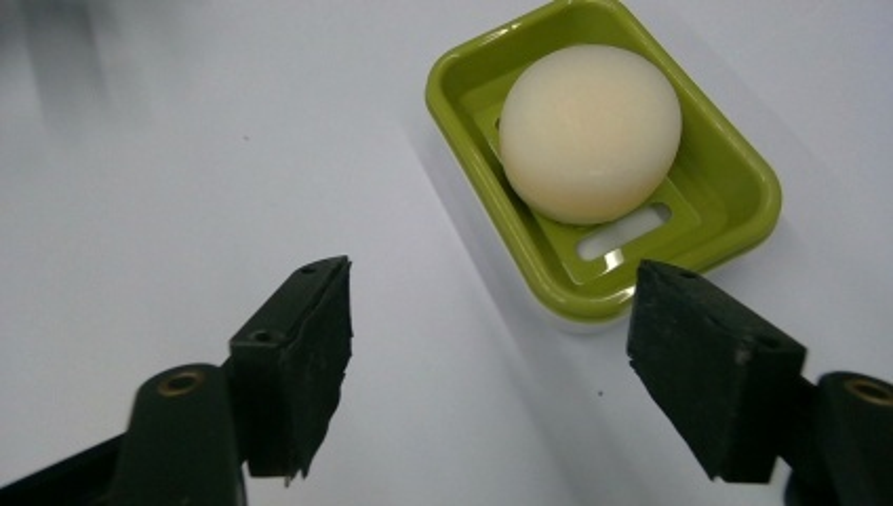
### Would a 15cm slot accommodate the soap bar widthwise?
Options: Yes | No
Yes

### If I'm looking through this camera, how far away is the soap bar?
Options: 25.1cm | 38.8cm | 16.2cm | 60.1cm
16.2cm

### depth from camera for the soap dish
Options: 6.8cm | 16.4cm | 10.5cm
16.4cm

